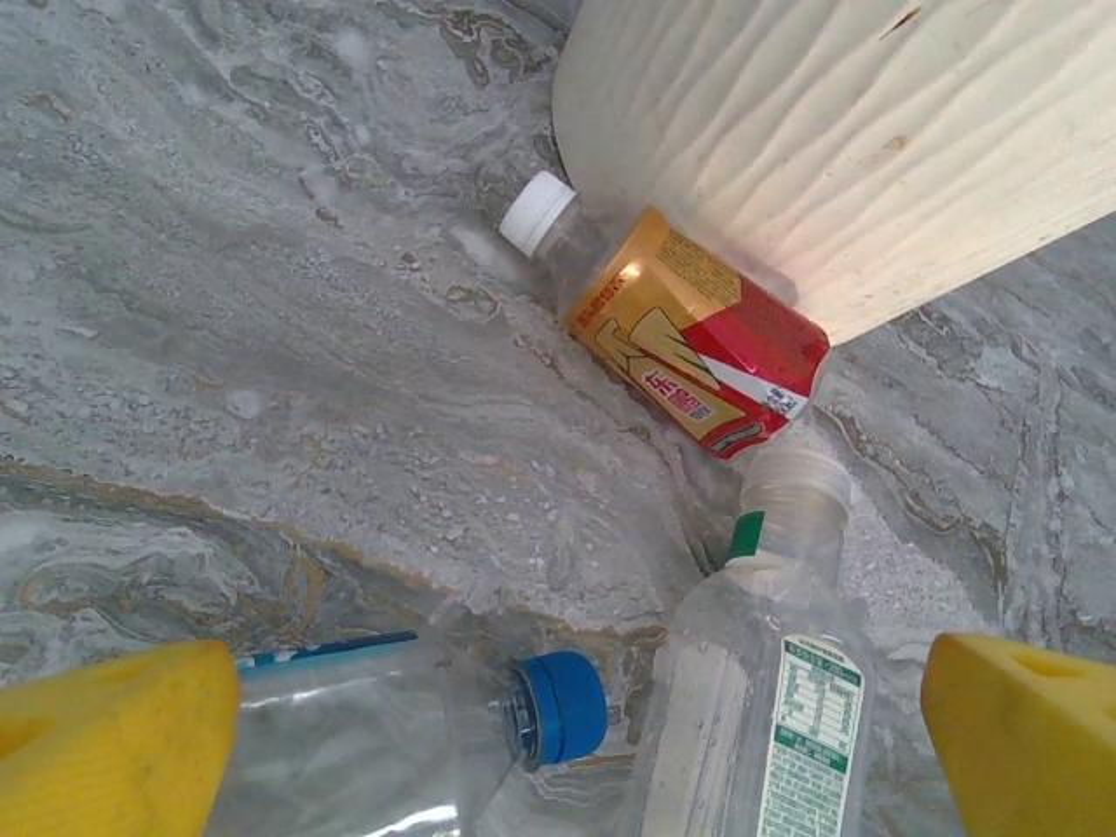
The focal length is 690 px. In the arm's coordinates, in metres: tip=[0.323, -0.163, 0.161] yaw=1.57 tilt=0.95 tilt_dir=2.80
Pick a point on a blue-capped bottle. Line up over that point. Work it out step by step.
Blue-capped bottle: pixel (410, 748)
Going straight down, the gripper lands at: (383, 704)
Gap right in the picture ~ 0.010 m
Gap up in the picture ~ -0.013 m
Picture right, in the arm's axes = (cos(yaw), sin(yaw)) = (cos(1.57), sin(1.57)) = (0.001, 1.000)
Picture up, in the arm's axes = (-sin(yaw), cos(yaw)) = (-1.000, 0.001)
Move = gap right * picture right + gap up * picture up = 0.010 * (0.001, 1.000) + (-0.013) * (-1.000, 0.001) = (0.013, 0.010) m
New position = tip + move = (0.323, -0.163) + (0.013, 0.010) = (0.336, -0.153) m
Length of the move = sqrt(0.013**2 + 0.010**2) = 0.016 m
Lined up already (within 0.02 m)? 0.016 < 0.02, so yes
